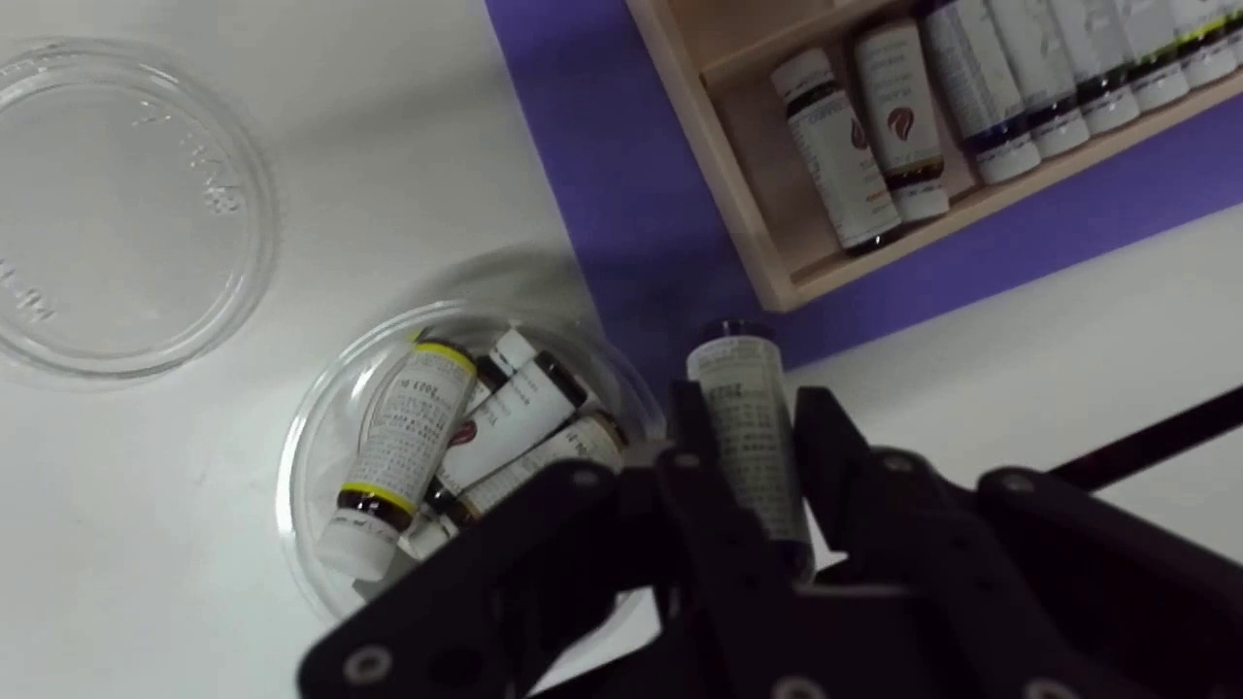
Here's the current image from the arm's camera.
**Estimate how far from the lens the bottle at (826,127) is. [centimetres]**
27 centimetres

